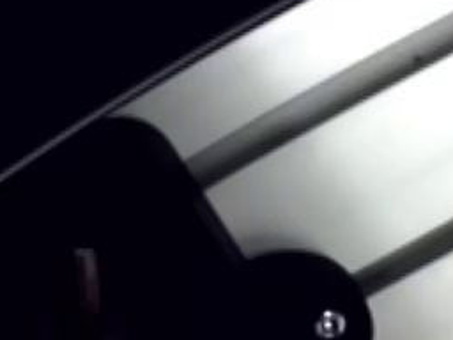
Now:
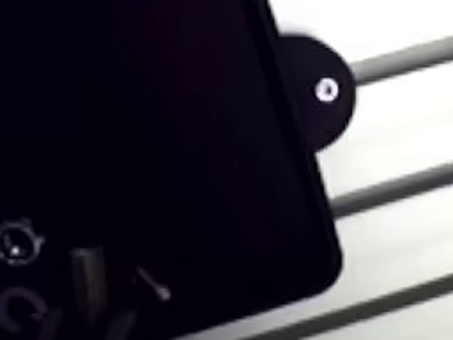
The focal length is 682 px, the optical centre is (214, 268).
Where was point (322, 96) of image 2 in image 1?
[327, 334]
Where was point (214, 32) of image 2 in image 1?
[162, 283]
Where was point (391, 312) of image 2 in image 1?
out of view
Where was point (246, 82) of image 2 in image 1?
[222, 333]
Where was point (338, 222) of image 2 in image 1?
out of view
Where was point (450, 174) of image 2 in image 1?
out of view
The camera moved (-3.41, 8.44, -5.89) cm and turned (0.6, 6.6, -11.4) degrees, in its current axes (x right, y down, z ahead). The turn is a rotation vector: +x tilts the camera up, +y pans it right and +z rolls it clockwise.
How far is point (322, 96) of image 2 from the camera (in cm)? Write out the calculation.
Match in image 1: (327, 334)
Lens distortion: too large to triangulate
Depth by eye ~ 23.6 cm
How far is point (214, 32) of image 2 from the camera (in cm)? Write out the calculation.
Match in image 1: (162, 283)
Lens distortion: too large to triangulate
Depth by eye ~ 23.0 cm
